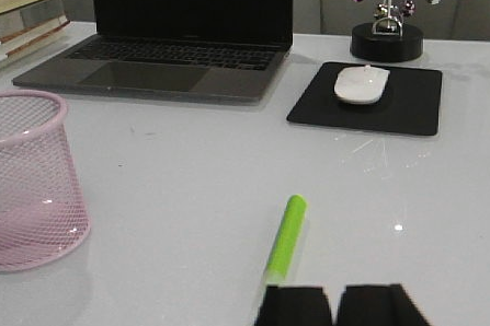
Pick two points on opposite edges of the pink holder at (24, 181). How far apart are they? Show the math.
Actual size ≈ 12.5 cm
Opposite edges: (33, 91), (33, 267)
Size in pixels = 267 − 91 = 176 px
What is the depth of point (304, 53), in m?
0.79
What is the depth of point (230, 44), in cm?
78.7
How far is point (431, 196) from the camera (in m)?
0.46
